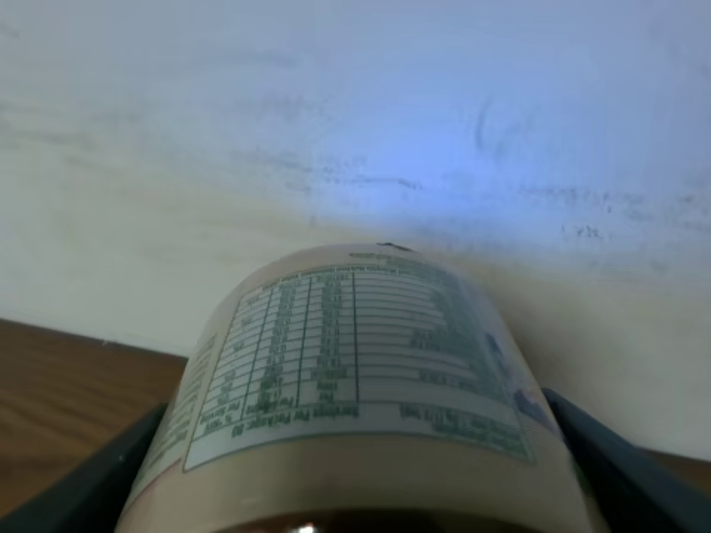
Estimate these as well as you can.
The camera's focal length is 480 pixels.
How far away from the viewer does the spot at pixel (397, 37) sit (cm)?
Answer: 14.3 centimeters
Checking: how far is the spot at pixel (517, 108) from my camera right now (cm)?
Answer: 14.8 centimeters
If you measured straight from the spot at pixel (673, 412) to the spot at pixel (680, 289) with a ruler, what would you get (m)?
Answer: 0.082 meters
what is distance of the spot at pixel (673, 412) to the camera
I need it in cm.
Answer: 22.7 centimeters
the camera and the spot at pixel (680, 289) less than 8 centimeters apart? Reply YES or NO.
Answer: NO
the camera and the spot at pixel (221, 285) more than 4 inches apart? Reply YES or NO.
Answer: YES
